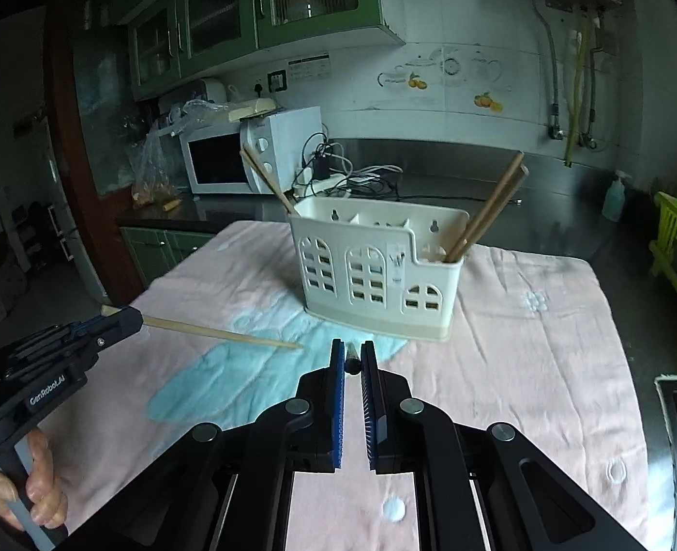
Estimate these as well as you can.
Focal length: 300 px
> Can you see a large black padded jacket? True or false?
False.
